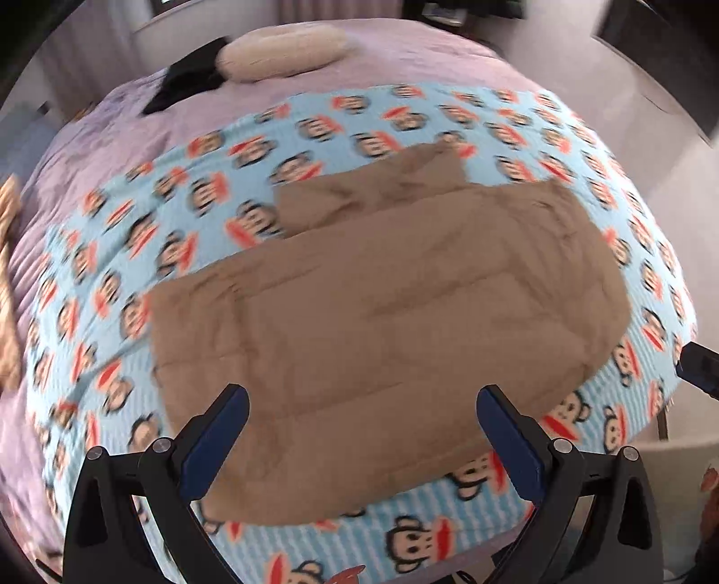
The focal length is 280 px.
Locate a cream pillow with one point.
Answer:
[283,50]

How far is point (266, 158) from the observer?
39.6 cm

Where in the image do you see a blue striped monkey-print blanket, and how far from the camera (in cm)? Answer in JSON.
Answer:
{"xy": [135, 279], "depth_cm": 31.8}

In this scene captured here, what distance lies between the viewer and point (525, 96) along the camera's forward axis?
498 millimetres

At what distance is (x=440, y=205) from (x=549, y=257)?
139 mm

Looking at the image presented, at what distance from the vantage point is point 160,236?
0.344 meters

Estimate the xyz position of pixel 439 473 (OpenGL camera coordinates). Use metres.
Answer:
(0.068, -0.148, -0.209)

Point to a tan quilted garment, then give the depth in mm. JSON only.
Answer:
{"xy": [387, 306], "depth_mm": 229}

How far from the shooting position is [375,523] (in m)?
0.211

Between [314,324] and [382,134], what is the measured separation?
1.232 ft

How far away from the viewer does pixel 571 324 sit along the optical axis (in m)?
0.234

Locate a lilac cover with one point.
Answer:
[113, 135]

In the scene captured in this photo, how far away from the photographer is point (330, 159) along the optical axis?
1.274 ft

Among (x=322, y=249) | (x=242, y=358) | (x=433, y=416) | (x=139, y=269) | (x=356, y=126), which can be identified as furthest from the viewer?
(x=356, y=126)

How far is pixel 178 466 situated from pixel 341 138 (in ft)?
1.580

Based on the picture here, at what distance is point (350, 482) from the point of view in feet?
0.651

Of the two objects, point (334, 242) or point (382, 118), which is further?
point (382, 118)

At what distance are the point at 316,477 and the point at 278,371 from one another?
96 mm

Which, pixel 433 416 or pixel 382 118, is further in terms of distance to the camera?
pixel 382 118

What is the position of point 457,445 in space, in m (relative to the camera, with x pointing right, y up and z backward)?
(0.081, -0.118, -0.206)

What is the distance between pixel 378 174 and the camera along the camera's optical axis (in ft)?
1.060

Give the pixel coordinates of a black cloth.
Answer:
(189, 86)
